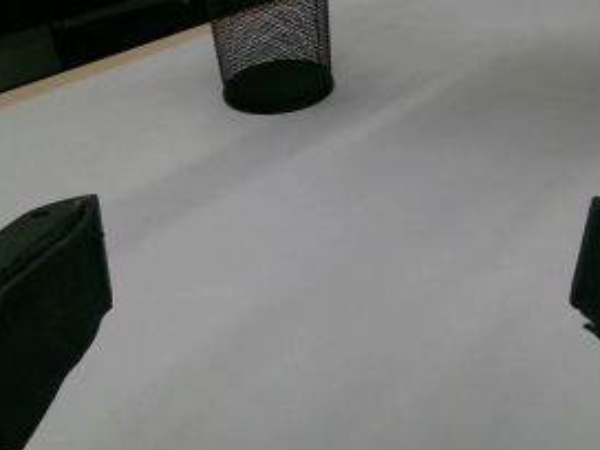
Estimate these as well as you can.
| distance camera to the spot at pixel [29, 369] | 68 mm |
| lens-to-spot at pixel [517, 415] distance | 153 mm |
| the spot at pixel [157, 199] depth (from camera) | 265 mm |
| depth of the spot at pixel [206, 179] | 276 mm |
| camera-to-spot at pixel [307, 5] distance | 298 mm |
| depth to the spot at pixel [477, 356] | 171 mm |
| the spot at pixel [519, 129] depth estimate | 289 mm |
